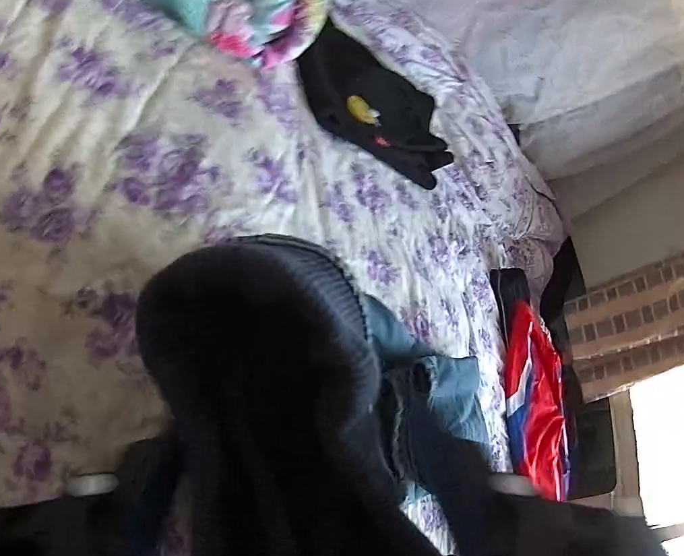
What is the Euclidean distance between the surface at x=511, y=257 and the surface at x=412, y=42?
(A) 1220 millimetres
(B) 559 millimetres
B
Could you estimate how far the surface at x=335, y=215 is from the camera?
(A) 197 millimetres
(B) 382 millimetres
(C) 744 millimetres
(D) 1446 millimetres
B
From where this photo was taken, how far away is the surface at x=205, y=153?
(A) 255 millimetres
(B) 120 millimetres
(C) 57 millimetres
A
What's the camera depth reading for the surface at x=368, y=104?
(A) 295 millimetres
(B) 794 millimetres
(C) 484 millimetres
C
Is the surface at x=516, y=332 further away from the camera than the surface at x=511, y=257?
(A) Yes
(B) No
B
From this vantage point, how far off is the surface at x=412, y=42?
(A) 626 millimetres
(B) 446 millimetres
A
